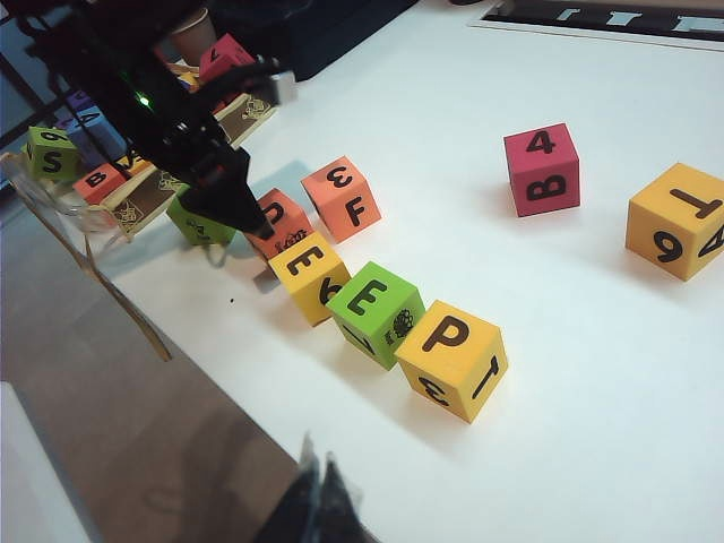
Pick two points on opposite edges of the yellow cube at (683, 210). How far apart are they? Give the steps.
Physical size ≈ 6.9 cm
Edges: (657, 264), (703, 171)
Size in the image = √((703 − 657)² + (264 − 171)²) = 104 px
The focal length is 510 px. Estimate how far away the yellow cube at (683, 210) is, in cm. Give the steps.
Depth = focal length × physical size ÷ size in the image = 510 × 6.9 ÷ 104 = 33.8 cm
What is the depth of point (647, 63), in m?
0.53
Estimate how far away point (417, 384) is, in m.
0.35
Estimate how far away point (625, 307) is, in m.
0.36
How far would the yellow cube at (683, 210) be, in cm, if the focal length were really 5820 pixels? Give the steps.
Depth = focal length × physical size ÷ size in the image = 5820 × 6.9 ÷ 104 = 386.1 cm
